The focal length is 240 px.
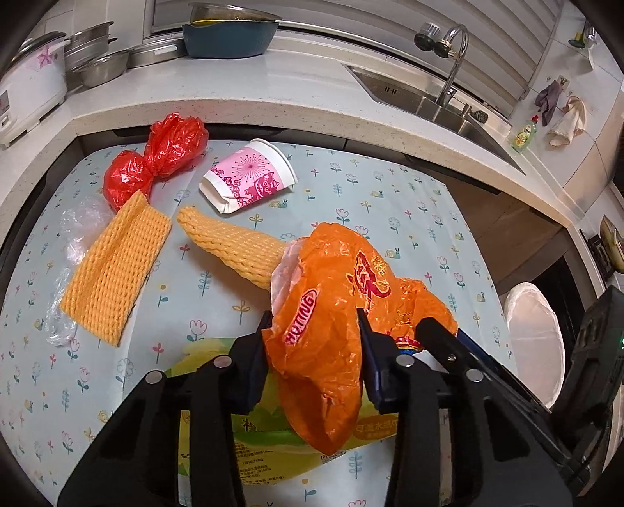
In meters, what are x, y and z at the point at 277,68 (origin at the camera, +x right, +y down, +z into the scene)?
(-0.080, -0.412, 0.415)

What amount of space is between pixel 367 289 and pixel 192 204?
0.687 feet

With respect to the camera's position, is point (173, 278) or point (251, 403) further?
point (173, 278)

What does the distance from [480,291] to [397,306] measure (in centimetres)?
19.3

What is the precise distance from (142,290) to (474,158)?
1.801 feet

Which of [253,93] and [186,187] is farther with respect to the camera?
[253,93]

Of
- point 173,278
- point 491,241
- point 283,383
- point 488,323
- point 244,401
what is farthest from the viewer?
point 491,241

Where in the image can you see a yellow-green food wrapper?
[249, 436]

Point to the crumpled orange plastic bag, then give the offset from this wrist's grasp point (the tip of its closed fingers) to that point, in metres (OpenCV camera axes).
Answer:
(332, 296), offset (0.008, -0.017, -0.033)

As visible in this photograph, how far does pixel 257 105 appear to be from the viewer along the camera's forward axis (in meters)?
0.282

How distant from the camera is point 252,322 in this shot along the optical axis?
18.2 cm

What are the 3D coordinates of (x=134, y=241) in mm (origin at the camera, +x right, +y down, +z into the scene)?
(-164, -11, 177)

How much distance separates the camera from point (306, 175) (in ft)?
0.992

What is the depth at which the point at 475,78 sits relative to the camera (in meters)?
0.670

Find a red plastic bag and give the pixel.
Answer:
(155,164)

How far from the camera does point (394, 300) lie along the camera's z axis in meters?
0.147

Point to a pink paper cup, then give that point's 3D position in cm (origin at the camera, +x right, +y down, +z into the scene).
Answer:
[249, 181], at (-6.4, -7.4, 23.2)

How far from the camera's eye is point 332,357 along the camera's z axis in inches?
3.34

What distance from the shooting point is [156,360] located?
0.144m

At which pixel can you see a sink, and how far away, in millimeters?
(421, 97), 680 millimeters

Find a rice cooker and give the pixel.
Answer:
[27, 85]

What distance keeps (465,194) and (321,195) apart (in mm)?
384

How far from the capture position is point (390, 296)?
14.5 centimetres
